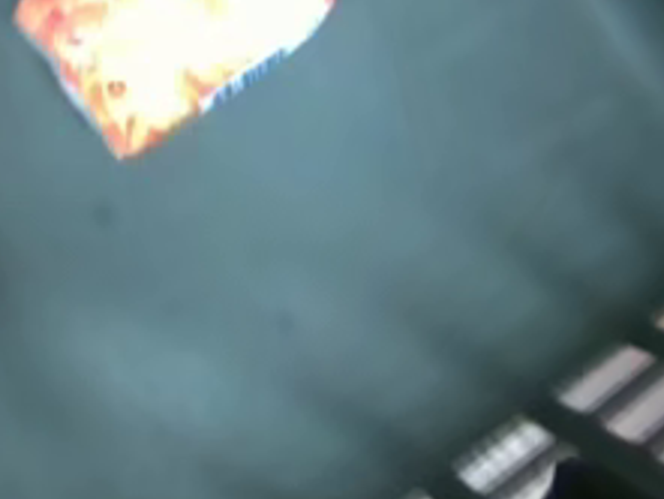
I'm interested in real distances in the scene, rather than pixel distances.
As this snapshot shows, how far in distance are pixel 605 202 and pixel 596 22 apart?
0.056 m

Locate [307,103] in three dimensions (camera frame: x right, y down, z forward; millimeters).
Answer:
(-8, -44, 291)

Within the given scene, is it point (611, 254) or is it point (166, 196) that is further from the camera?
point (611, 254)

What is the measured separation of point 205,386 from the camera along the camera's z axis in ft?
0.949

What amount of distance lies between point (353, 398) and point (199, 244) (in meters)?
0.065

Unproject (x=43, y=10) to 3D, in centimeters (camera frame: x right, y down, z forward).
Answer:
(-7.6, -6.2, 24.4)

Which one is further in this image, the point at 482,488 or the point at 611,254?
the point at 611,254

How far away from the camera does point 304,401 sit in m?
0.296

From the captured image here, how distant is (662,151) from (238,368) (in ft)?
0.482

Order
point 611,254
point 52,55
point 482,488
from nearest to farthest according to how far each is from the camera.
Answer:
point 52,55 → point 482,488 → point 611,254

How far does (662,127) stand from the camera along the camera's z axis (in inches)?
12.41

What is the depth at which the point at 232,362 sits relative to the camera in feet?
0.954

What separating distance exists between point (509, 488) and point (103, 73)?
15.2cm

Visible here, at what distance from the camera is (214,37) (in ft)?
0.837

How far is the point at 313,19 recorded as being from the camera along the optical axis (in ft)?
0.870

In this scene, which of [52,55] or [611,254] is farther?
[611,254]

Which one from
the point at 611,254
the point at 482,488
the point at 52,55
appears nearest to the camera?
the point at 52,55

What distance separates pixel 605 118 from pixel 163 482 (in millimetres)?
174

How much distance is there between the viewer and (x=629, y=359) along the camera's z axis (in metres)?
0.290

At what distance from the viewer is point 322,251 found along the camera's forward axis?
29.5cm

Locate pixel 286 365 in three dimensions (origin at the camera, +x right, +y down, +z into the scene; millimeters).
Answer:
(-14, 34, 294)

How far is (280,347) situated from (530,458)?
0.245ft

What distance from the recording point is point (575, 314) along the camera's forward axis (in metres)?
0.311
